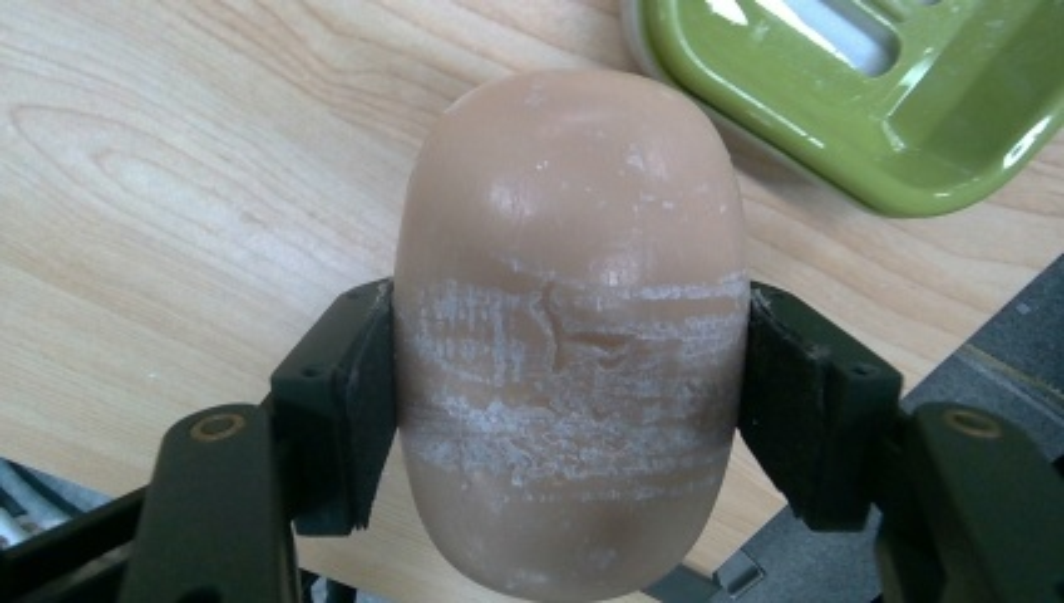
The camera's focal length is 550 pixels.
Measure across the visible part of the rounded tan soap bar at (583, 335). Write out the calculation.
Actual size ≈ 5.3 cm
Edge pixels: (397, 335), (744, 335)
Size in the image = 744 - 397 = 347 px
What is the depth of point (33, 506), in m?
0.25
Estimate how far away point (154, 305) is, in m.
0.17
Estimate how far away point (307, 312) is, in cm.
17.0
